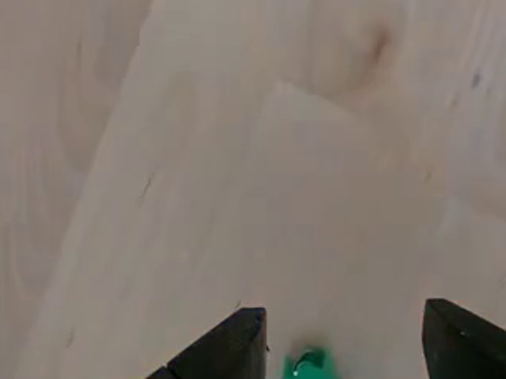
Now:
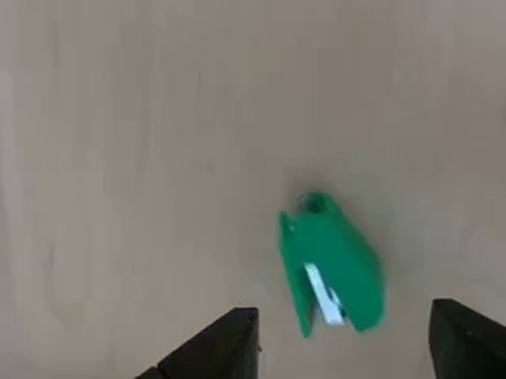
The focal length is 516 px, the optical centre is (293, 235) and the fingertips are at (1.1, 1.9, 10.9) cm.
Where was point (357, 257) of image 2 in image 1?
out of view
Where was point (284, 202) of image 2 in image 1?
[290, 349]
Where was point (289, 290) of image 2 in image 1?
out of view
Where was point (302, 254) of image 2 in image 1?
out of view
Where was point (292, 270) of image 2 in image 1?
out of view
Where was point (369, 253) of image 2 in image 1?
out of view
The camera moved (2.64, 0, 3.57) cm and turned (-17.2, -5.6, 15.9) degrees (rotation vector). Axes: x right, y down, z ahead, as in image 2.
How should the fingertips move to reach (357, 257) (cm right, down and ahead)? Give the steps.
Same point in image 1: out of view, so can't triangulate
Depth by eye ≈ 13.8 cm
Right of the camera = (x − centre x) × depth ÷ focal length = (357 − 293) × 13.8 ÷ 516 = 1.7 cm
Down from the camera = (y − centre y) × depth ÷ focal length = (257 − 235) × 13.8 ÷ 516 = 0.6 cm
Offset = (right, down, depth) − fingertips = (1.7, 0.6, 13.8) − (1.1, 1.9, 10.9) = (0.6, -1.3, 2.9) cm
If I closed now, would that point be between the fingertips? no
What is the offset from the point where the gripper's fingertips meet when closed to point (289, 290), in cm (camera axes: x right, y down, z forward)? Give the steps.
Same point in image 1: out of view, so can't triangulate
Depth by eye ≈ 16.0 cm
Right of the camera = (x − centre x) × depth ÷ focal length = (289 − 293) × 16.0 ÷ 516 = -0.1 cm
Down from the camera = (y − centre y) × depth ÷ focal length = (290 − 235) × 16.0 ÷ 516 = 1.7 cm
Offset = (right, down, depth) − fingertips = (-0.1, 1.7, 16.0) − (1.1, 1.9, 10.9) = (-1.2, -0.2, 5.1) cm
If I closed now, would that point be between the fingertips? no
